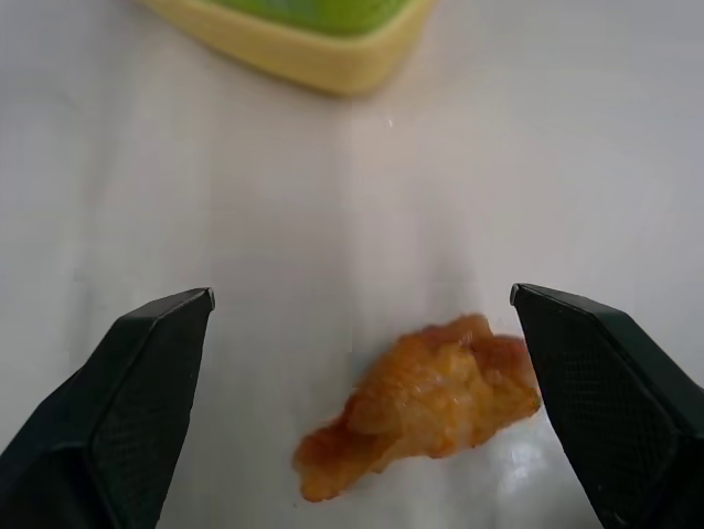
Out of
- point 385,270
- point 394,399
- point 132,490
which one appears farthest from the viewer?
point 385,270

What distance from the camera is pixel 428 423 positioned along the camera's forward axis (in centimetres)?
10.4

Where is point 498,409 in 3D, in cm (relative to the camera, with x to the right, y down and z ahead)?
(3.6, 3.6, 10.8)

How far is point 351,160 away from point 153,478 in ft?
0.394

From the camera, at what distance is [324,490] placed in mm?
107

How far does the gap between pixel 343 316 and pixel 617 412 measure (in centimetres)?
8.4

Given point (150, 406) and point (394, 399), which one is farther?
point (394, 399)

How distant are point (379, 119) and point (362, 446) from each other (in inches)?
4.56

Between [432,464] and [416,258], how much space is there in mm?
62

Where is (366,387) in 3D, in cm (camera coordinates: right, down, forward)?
(0.4, 3.2, 11.4)

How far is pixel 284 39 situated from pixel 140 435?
5.14 inches

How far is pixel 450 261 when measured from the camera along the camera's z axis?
143 millimetres

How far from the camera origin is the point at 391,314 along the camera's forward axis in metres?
0.138

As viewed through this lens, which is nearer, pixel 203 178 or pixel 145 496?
pixel 145 496

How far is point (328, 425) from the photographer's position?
12.3cm

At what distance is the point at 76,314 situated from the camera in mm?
138

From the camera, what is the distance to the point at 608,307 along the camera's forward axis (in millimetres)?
77

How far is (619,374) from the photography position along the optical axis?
0.214 ft

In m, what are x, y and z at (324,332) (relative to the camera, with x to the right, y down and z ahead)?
(-0.008, 0.021, 0.135)

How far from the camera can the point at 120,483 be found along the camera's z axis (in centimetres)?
6.0

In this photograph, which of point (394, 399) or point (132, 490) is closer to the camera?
point (132, 490)

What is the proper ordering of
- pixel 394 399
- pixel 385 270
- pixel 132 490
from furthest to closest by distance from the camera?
pixel 385 270 > pixel 394 399 > pixel 132 490
